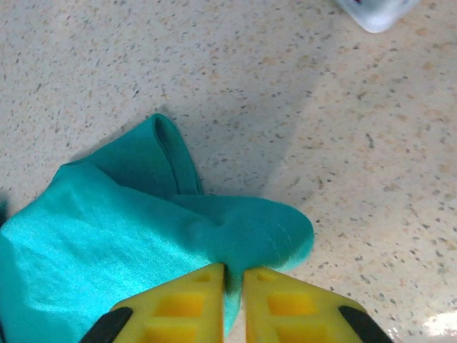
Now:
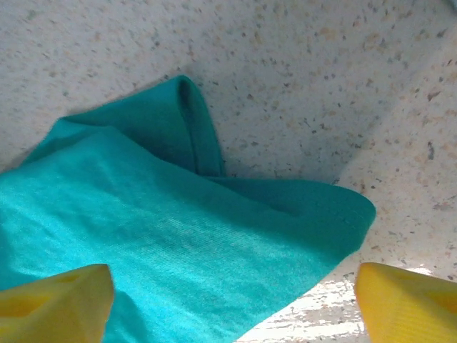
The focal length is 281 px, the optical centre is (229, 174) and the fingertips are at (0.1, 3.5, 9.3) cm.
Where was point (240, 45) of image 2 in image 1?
[202, 82]
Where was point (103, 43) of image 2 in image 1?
[95, 99]
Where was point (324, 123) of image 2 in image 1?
[278, 132]
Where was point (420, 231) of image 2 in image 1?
[377, 213]
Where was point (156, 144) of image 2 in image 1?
[142, 173]
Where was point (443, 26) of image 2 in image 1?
[357, 41]
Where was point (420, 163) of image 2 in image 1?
[364, 153]
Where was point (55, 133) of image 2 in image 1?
[54, 178]
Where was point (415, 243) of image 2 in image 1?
[375, 225]
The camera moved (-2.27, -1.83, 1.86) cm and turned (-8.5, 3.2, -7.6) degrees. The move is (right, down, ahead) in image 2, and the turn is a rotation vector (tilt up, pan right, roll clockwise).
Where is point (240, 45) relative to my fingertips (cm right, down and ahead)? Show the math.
Match in image 1: (202, 82)
Lens distortion: small
With the camera's turn undone = (202, 82) rotated by (8.5, -3.2, 7.6) degrees = (200, 28)
Parallax in x = 200 - 240 = -40 px
Pixels from centre = 200 - 229 = -29 px
Depth = (focal length * move right - pixels from centre * move ahead) / parallax = (281 * (-2.27) - (-29) * 1.86) / (-40) = (-637.87 - (-53.94)) / (-40) = -583.93 / (-40) = 14.6 cm
Right of the camera = (x - centre x) * depth / focal length = (240 - 229) * 14.6 / 281 = 0.6 cm
Down from the camera = (y - centre y) * depth / focal length = (45 - 174) * 14.6 / 281 = -6.7 cm
Offset = (right, down, depth) - fingertips = (0.6, -6.7, 14.6) - (0.1, 3.5, 9.3) = (0.5, -10.2, 5.3) cm
Between the fingers? no
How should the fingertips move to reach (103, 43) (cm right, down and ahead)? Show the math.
Match in image 1: (95, 99)
Lens distortion: small
With the camera's turn undone = (95, 99) rotated by (8.5, -3.2, 7.6) degrees = (82, 29)
Parallax in x = 82 - 103 = -21 px
Pixels from centre = 82 - 229 = -147 px
Depth = (focal length * move right - pixels from centre * move ahead) / parallax = (281 * (-2.27) - (-147) * 1.86) / (-21) = (-637.87 - (-273.42)) / (-21) = -364.45 / (-21) = 17.4 cm
Right of the camera = (x - centre x) * depth / focal length = (103 - 229) * 17.4 / 281 = -7.8 cm
Down from the camera = (y - centre y) * depth / focal length = (43 - 174) * 17.4 / 281 = -8.1 cm
Offset = (right, down, depth) - fingertips = (-7.8, -8.1, 17.4) - (0.1, 3.5, 9.3) = (-7.9, -11.6, 8.1) cm
Between the fingers? no
